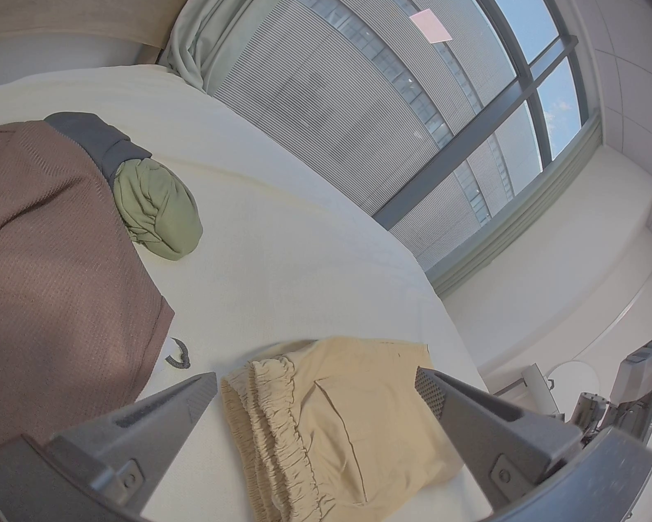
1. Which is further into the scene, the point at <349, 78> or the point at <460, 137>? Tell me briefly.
I'd go with the point at <460, 137>.
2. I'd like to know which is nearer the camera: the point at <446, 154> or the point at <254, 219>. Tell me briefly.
That's the point at <254, 219>.
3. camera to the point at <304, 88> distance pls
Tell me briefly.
Somewhere near 92 cm.
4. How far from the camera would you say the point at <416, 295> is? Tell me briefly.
Around 81 cm.
